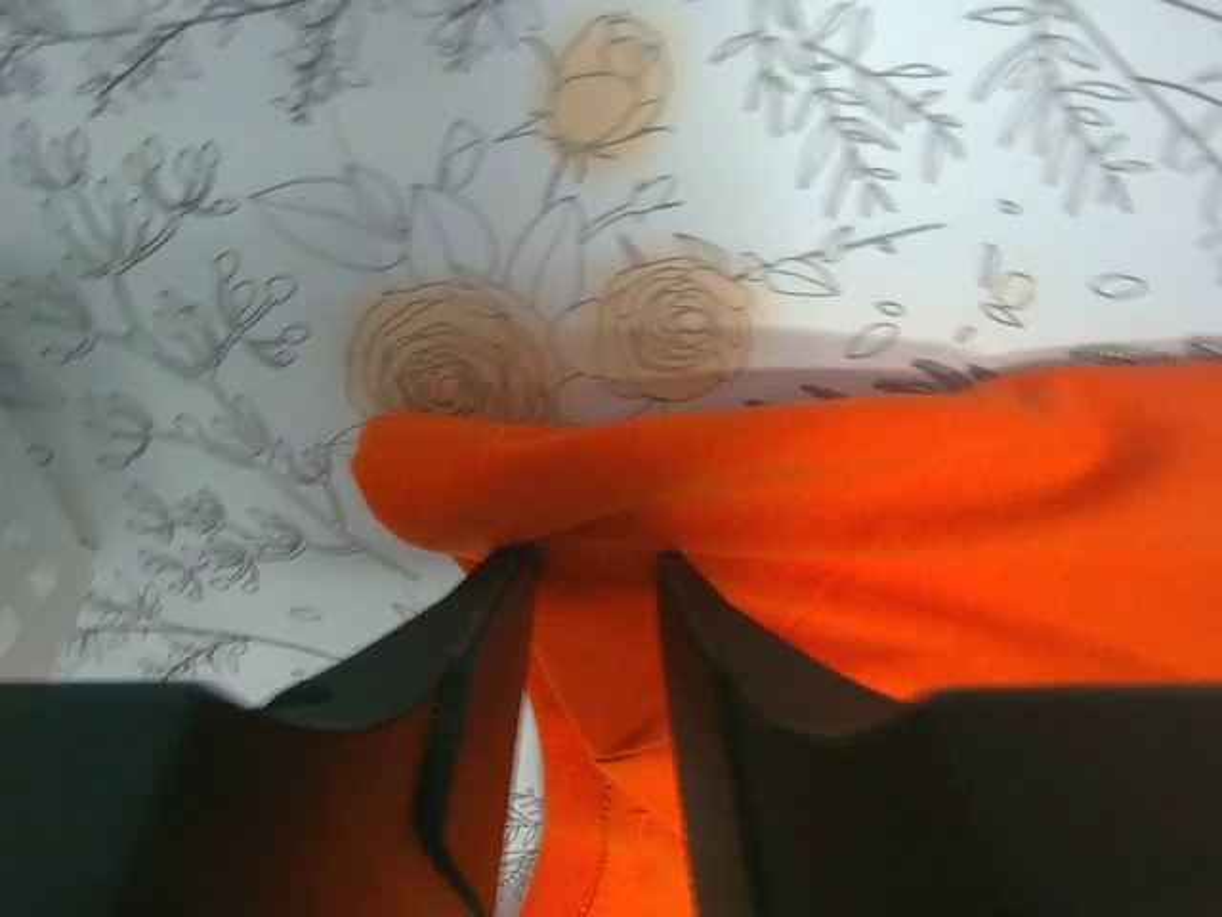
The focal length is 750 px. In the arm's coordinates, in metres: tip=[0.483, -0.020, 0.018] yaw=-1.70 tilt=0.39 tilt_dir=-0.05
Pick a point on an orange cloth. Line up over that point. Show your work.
Orange cloth: pixel (1016, 530)
Spot straight below the gripper: (589, 555)
Gap right in the image ~ 0.077 m
Gap up in the image ~ 0.013 m
Image right, in the arm's axes = (cos(yaw), sin(yaw)) = (cos(-1.70), sin(-1.70)) = (-0.129, -0.992)
Image up, in the arm's axes = (-sin(yaw), cos(yaw)) = (0.992, -0.129)
Move = gap right * image right + gap up * image up = 0.077 * (-0.129, -0.992) + 0.013 * (0.992, -0.129) = (0.003, -0.078) m
New position = tip + move = (0.483, -0.020) + (0.003, -0.078) = (0.486, -0.098) m
Length of the move = sqrt(0.003**2 + (-0.078)**2) = 0.078 m
Lined up to begin with (within 0.02 m)? 0.078 >= 0.02, so no
